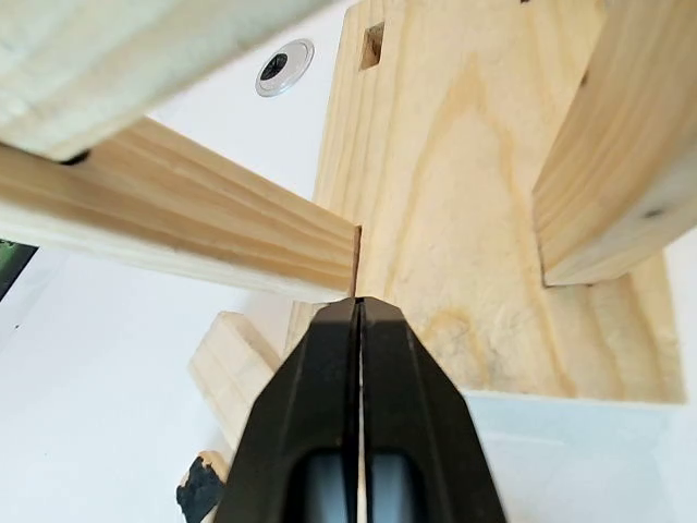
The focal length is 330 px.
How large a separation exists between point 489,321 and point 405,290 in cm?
3.4

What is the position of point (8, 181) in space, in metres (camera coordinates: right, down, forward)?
(-0.065, -0.019, 0.060)

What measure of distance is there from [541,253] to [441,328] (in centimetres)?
4.3

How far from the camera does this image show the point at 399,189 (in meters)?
0.152

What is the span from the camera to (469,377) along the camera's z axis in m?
0.115

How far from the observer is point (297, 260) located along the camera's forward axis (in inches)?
4.80

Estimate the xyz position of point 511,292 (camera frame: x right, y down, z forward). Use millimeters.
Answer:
(55, 3, 117)

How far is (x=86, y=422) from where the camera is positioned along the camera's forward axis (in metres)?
0.236

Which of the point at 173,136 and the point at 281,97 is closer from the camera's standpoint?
the point at 173,136

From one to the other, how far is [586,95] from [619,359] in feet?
0.246

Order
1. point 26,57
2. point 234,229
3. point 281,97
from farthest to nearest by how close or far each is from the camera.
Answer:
1. point 281,97
2. point 234,229
3. point 26,57

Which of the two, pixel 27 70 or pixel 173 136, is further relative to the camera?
pixel 173 136

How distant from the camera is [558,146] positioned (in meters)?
0.100

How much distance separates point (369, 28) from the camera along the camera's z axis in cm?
20.9

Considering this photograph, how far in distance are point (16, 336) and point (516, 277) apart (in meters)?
0.482

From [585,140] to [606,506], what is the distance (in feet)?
0.370

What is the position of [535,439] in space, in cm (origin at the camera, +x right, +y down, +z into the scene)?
(6.5, 5.6, 11.9)

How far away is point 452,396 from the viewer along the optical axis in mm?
62

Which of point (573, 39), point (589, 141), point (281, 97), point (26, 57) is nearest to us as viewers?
point (26, 57)

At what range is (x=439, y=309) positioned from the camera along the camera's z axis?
0.124 meters

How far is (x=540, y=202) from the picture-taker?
0.113 m

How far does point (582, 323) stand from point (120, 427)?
0.875 ft

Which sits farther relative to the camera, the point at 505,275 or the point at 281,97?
the point at 281,97
